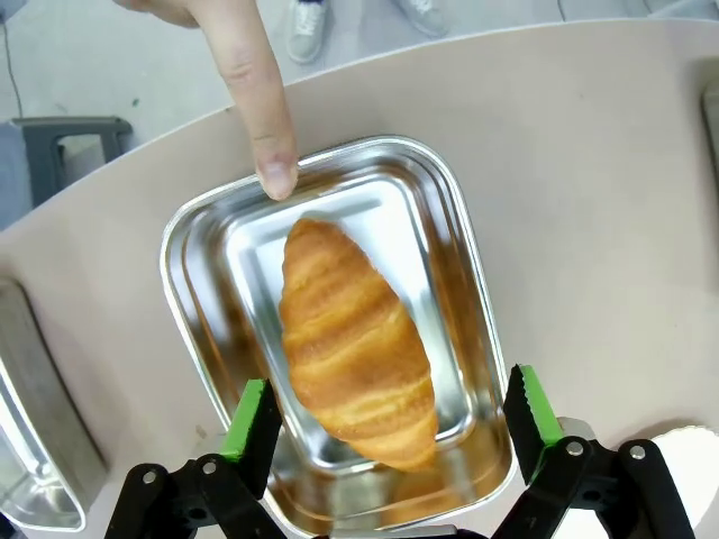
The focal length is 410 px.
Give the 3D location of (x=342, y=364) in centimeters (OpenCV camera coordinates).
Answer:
(-0.8, 3.9, 17.7)

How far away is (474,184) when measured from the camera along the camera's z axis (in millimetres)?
206

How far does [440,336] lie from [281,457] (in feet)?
0.372

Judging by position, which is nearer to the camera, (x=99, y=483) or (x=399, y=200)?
(x=399, y=200)

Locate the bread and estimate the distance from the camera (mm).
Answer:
(357,343), 177 mm

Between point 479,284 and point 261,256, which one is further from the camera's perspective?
point 261,256

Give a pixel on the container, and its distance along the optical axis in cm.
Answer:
(197,240), 17.5 cm

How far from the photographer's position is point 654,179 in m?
0.205

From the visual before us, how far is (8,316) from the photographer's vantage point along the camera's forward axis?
18.9cm

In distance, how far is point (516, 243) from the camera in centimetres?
21.3

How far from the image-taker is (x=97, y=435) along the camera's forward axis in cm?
23.5

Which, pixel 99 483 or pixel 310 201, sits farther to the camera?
pixel 99 483

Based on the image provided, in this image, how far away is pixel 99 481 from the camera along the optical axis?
22.8cm

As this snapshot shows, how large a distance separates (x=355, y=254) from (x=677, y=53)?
0.263 m

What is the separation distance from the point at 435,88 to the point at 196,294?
157 mm

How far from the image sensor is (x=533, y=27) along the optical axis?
18.6cm

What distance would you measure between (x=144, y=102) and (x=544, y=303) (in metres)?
1.234

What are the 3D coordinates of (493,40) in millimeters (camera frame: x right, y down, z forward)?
(73, -128, 188)

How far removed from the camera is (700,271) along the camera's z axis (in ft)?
0.716
